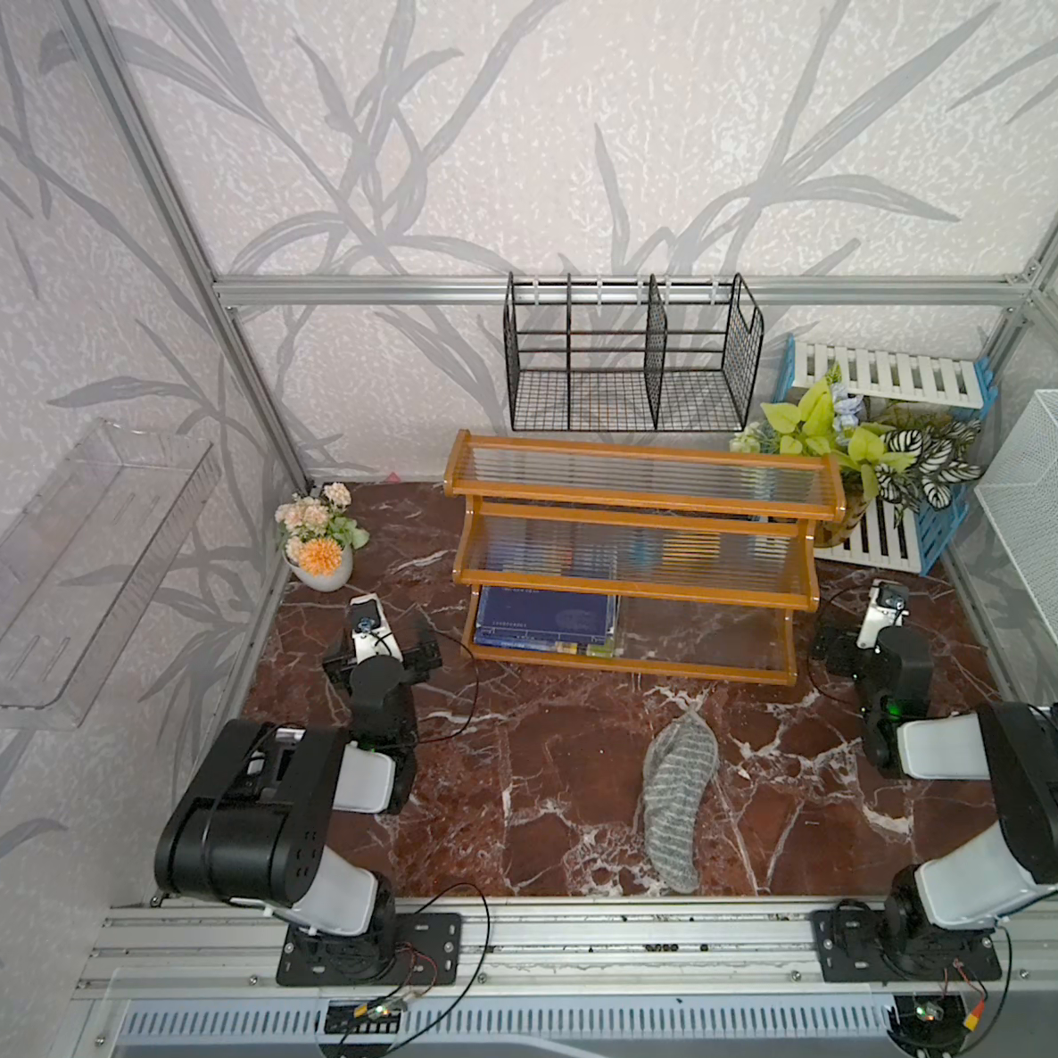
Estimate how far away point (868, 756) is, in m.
0.737
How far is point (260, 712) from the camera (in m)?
0.943
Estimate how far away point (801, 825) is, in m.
0.845
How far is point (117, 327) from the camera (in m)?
0.800
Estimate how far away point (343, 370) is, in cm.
108.8
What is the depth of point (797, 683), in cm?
94.5
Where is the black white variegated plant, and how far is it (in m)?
(938, 442), 0.913 m
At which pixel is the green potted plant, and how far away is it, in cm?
(824, 419), 94.3 cm
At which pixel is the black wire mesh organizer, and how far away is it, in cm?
(614, 354), 107.3 cm
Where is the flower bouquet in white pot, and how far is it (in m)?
(318, 535), 0.999 m
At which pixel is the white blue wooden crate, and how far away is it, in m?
(910, 536), 1.133 m
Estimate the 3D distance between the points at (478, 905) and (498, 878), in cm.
5.6
